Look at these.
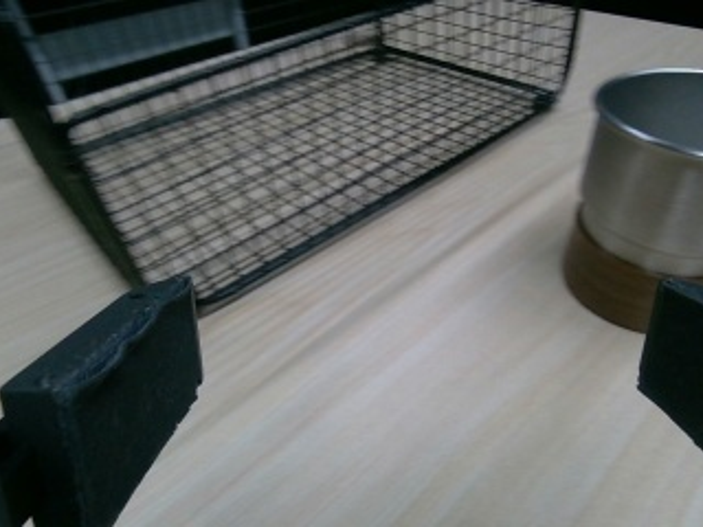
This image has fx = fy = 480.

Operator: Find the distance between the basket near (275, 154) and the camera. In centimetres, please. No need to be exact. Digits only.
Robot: 33
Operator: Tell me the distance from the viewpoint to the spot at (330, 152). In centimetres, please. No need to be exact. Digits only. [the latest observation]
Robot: 32
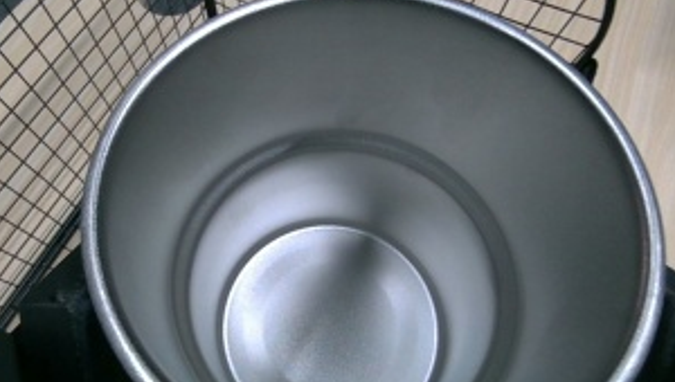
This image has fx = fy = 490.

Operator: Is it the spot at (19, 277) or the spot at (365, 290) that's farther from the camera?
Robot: spot at (19, 277)
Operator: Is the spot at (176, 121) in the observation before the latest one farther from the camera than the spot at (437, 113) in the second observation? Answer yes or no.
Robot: yes
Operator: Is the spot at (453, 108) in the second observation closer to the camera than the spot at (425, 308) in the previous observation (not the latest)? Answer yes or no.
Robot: yes
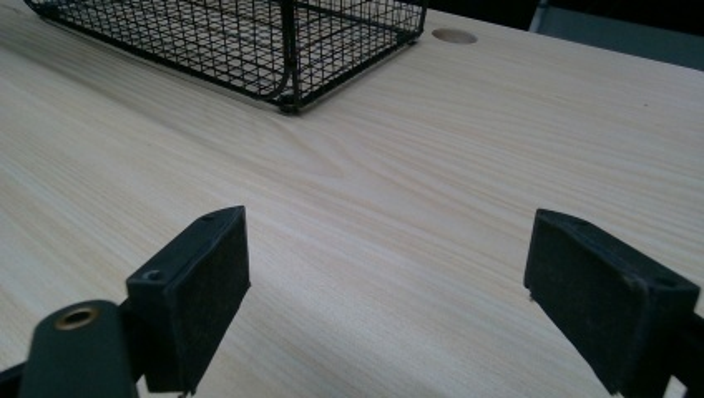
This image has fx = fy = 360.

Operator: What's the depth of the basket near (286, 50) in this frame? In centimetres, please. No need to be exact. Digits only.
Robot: 21
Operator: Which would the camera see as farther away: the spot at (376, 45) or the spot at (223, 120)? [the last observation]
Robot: spot at (376, 45)
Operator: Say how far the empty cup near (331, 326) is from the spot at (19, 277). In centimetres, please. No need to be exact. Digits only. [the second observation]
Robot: 23
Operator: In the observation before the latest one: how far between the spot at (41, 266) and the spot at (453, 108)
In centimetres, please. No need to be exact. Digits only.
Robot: 25
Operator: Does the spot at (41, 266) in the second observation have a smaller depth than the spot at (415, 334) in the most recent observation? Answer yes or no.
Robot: no
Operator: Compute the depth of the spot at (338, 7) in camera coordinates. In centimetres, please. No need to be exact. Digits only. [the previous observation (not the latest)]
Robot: 8
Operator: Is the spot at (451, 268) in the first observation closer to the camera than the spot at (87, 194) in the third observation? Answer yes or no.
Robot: no
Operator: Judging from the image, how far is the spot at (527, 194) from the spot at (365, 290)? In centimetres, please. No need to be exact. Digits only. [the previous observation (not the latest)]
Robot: 4
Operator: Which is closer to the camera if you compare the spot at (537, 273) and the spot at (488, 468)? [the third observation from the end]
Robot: spot at (488, 468)
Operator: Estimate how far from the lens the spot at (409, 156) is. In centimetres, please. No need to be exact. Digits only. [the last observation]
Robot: 22
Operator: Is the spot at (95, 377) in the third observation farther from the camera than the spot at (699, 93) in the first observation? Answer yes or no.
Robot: no
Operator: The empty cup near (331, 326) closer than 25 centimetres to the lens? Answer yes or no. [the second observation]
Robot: yes
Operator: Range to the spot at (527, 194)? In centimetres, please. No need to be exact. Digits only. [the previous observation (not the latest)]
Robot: 8
